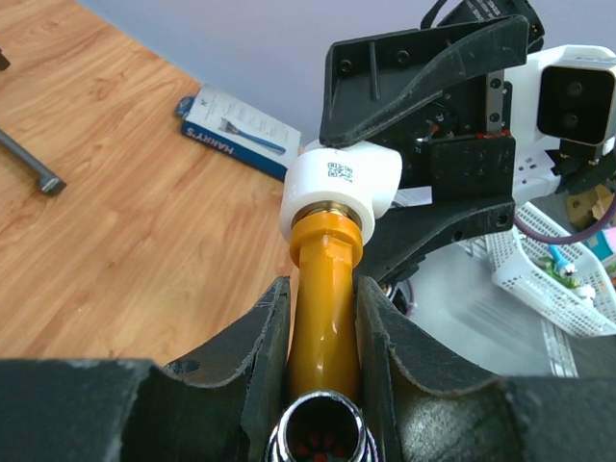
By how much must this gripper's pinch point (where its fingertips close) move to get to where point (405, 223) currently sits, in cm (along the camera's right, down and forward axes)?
(5.3, -2.3, 10.1)

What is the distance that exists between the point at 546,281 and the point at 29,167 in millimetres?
881

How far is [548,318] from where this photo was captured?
883 millimetres

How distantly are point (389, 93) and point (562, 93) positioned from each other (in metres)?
0.116

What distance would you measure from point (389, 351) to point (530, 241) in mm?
1058

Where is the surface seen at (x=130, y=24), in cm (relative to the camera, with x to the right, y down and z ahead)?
(-33.1, -38.6, 79.2)

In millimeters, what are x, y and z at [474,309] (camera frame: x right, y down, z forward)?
(321, 151, 783)

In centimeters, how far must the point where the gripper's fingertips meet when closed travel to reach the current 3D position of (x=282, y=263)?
46.5

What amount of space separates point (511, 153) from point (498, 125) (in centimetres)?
1.9

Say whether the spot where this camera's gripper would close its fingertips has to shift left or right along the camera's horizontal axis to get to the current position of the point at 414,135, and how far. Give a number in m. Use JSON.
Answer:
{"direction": "right", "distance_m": 0.058}

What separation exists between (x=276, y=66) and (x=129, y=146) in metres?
0.327

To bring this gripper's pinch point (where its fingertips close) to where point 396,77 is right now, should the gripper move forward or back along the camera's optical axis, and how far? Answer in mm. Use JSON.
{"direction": "forward", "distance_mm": 56}

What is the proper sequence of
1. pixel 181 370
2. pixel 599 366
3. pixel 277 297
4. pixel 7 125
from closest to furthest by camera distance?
1. pixel 181 370
2. pixel 277 297
3. pixel 7 125
4. pixel 599 366

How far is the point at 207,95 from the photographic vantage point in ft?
2.293

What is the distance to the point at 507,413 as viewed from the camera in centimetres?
3.6

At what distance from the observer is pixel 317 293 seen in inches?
5.15

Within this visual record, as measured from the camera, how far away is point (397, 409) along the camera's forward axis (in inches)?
2.69

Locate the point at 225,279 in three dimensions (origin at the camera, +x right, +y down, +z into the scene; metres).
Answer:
(-0.106, 0.063, 0.546)

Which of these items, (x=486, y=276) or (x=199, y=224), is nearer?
(x=199, y=224)

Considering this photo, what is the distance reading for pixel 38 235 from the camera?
46.0 cm

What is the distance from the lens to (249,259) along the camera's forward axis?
0.584 meters

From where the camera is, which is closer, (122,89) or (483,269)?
(122,89)

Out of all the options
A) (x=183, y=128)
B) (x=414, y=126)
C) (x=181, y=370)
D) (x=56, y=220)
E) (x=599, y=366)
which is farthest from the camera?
(x=599, y=366)

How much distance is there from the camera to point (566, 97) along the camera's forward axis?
0.750 feet

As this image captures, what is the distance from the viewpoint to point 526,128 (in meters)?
0.249

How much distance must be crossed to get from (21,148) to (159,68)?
0.313m

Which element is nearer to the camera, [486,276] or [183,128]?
[183,128]
